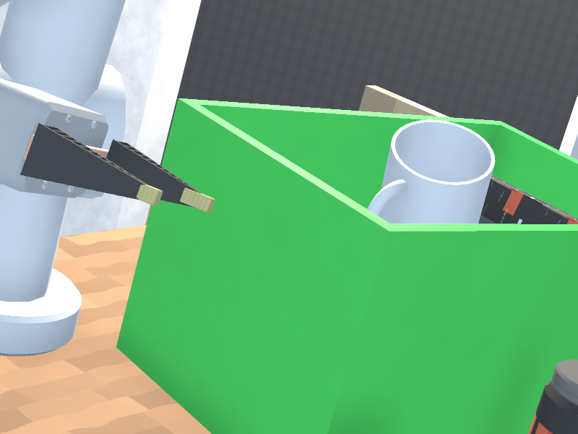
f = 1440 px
Tell me if the mug seen at (439, 162) is beyond 0.61 meters from the camera. (Y/N) Y
What's the distance to the point at (58, 262) from the camera position? A rough figure will do. Tell me briefly. Around 1.3 meters.
Between the point at (341, 417) and the point at (231, 30), which is nearer the lens? Answer in a sentence. The point at (341, 417) is in front.
Range to the point at (201, 218)? A rough figure will do. Answer in a sentence. It's roughly 1.1 meters from the lens.
What's the length of the vector from the mug seen at (439, 162) to the point at (346, 107)? A rough figure will do. Answer in a sentence. My estimate is 3.3 meters.
Between the point at (231, 30) and the point at (201, 218), how far is it? A rough figure will do. Tell me briefly. Looks like 3.4 meters.
